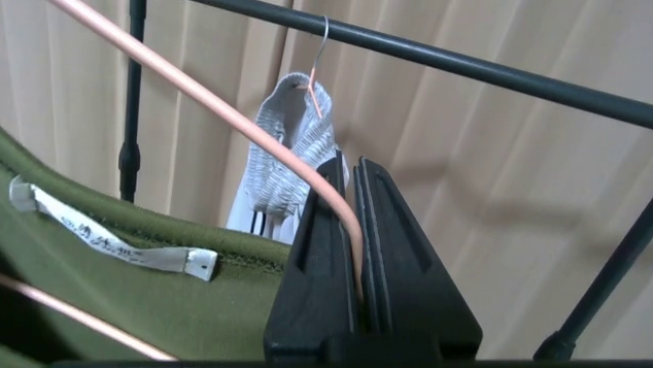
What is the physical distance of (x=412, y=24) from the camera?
24.88 inches

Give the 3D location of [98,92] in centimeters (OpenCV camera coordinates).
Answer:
(-57.5, -23.1, 83.2)

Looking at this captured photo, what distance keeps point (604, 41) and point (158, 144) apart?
92.5 cm

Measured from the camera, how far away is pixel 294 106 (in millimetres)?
515

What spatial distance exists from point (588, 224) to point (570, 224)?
32mm

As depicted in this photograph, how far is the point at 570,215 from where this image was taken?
66.1 centimetres

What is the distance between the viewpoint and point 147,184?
2.821 feet

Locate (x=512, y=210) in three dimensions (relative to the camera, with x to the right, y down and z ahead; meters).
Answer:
(0.387, 0.056, 0.692)

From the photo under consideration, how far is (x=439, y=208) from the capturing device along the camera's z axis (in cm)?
73.3

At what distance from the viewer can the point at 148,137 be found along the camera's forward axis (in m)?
0.805

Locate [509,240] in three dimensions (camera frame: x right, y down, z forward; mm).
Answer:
(392, 122, 712)

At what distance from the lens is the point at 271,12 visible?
42.8cm

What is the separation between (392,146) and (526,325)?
513 millimetres

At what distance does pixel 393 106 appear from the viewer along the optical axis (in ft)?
2.277

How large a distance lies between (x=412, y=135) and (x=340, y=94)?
17.3 cm

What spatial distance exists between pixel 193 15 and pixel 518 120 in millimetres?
691

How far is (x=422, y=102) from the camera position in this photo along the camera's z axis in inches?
26.35

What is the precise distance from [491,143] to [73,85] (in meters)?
1.019
